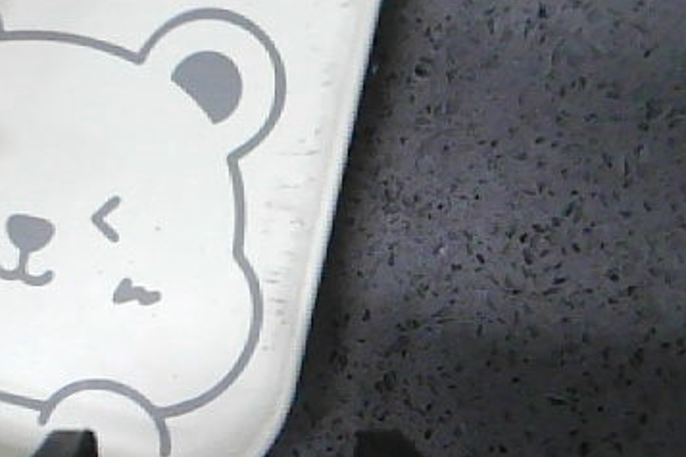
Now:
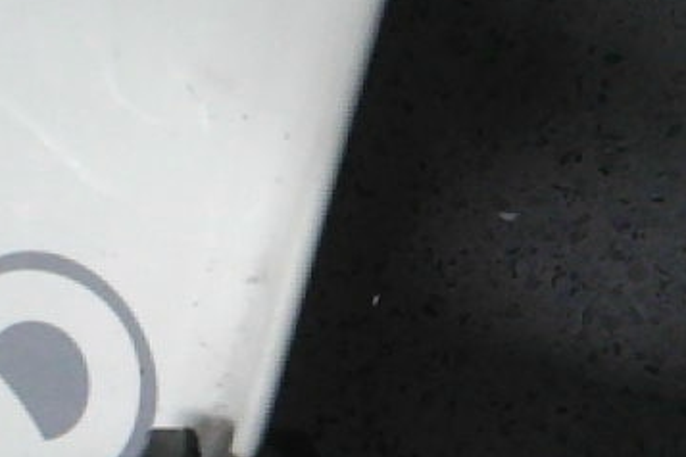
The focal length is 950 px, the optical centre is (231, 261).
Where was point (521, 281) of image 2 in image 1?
[499, 27]
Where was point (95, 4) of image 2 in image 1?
out of view
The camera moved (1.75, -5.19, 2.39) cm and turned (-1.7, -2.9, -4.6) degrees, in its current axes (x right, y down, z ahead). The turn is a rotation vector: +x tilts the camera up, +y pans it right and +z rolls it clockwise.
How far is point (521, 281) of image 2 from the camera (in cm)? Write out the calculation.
Same point in image 1: (499, 27)
Lens distortion: small
With the camera's turn undone = (499, 27) rotated by (1.7, 2.9, 4.6) degrees = (574, 18)
Disparity in y = 18 - 281 = -263 px
Pixels from centre = 18 - 261 = -243 px
Depth = (focal length × move down - pixels from centre × move ahead) / disparity = (950 × (-5.19) - (-243) × 2.39) / (-263) = (-4930.5 - (-580.77)) / (-263) = -4349.73 / (-263) = 16.5 cm
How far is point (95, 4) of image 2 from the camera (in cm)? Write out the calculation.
Same point in image 1: out of view, so can't triangulate
Depth ≈ 13.8 cm
